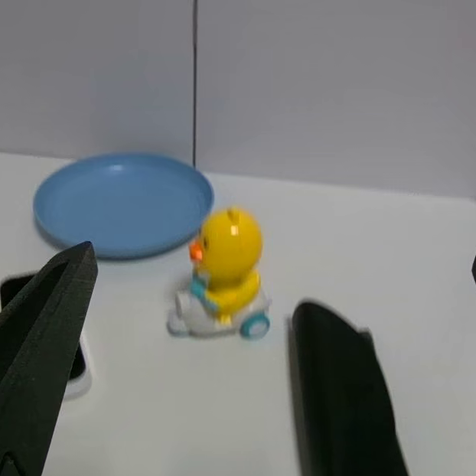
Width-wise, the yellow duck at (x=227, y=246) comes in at 1.9 inches.
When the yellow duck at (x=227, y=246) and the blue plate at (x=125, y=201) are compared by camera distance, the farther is the blue plate.
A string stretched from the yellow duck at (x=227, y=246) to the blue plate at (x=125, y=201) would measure 10.2 inches.
